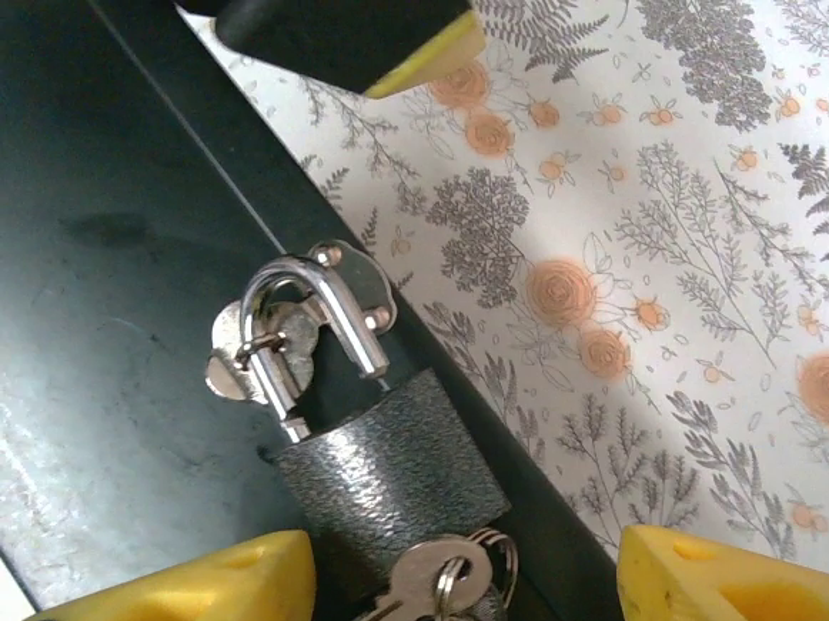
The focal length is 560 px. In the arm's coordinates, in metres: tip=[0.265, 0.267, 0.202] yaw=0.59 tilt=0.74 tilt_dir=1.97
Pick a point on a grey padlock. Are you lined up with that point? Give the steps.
Grey padlock: at (388, 478)
Spot straight below the gripper: (459, 550)
Gap right in the picture ≈ -0.013 m
Gap up in the picture ≈ 0.013 m
Picture right, in the arm's axes = (cos(yaw), sin(yaw)) = (cos(0.59), sin(0.59)) = (0.831, 0.556)
Picture up, in the arm's axes = (-sin(yaw), cos(yaw)) = (-0.556, 0.831)
Move = gap right × picture right + gap up × picture up = -0.013 × (0.831, 0.556) + 0.013 × (-0.556, 0.831) = (-0.018, 0.004) m
Goal = tip + move = (0.265, 0.267) + (-0.018, 0.004) = (0.247, 0.271) m
Length of the move = √((-0.018)² + 0.004²) = 0.018 m
Lined up (within 0.02 m)? 0.018 < 0.02, so yes
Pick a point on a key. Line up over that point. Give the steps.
Key: at (414, 578)
Spot straight below the gripper: (459, 550)
Gap right in the picture ≈ -0.008 m
Gap up in the picture ≈ -0.005 m
Picture right, in the arm's axes = (cos(yaw), sin(yaw)) = (cos(0.59), sin(0.59)) = (0.831, 0.556)
Picture up, in the arm's axes = (-sin(yaw), cos(yaw)) = (-0.556, 0.831)
Move = gap right × picture right + gap up × picture up = -0.008 × (0.831, 0.556) + (-0.005) × (-0.556, 0.831) = (-0.004, -0.009) m
Goal = tip + move = (0.265, 0.267) + (-0.004, -0.009) = (0.261, 0.258) m
Length of the move = √((-0.004)² + (-0.009)²) = 0.010 m
Lined up to begin with (within 0.02 m)? 0.010 < 0.02, so yes
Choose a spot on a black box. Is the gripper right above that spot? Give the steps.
Black box: at (114, 286)
Spot straight below the gripper: (459, 550)
Gap right in the picture ≈ -0.068 m
Gap up in the picture ≈ 0.051 m
Picture right, in the arm's axes = (cos(yaw), sin(yaw)) = (cos(0.59), sin(0.59)) = (0.831, 0.556)
Picture up, in the arm's axes = (-sin(yaw), cos(yaw)) = (-0.556, 0.831)
Move = gap right × picture right + gap up × picture up = -0.068 × (0.831, 0.556) + 0.051 × (-0.556, 0.831) = (-0.085, 0.005) m
Goal = tip + move = (0.265, 0.267) + (-0.085, 0.005) = (0.180, 0.272) m
Length of the move = √((-0.085)² + 0.005²) = 0.085 m
Lined up (within 0.02 m)? 0.085 ≥ 0.02, so no
